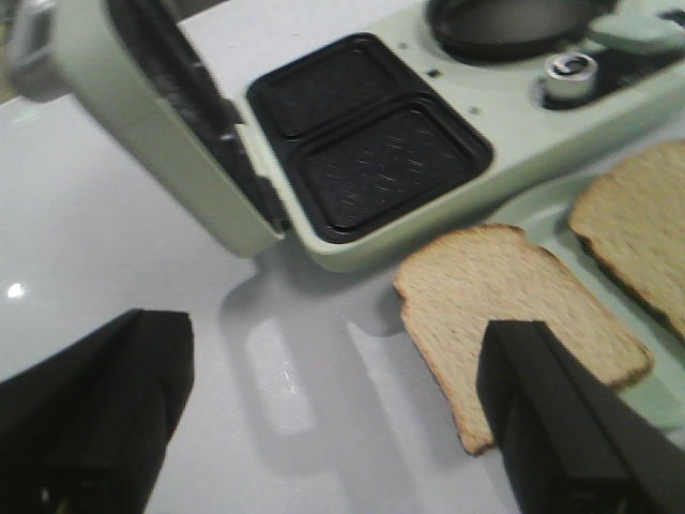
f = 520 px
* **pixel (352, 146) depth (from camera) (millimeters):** 415
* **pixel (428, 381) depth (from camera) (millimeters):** 340
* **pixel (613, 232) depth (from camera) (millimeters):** 342
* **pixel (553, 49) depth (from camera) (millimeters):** 409
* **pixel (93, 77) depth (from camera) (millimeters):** 220
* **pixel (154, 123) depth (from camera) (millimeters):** 237
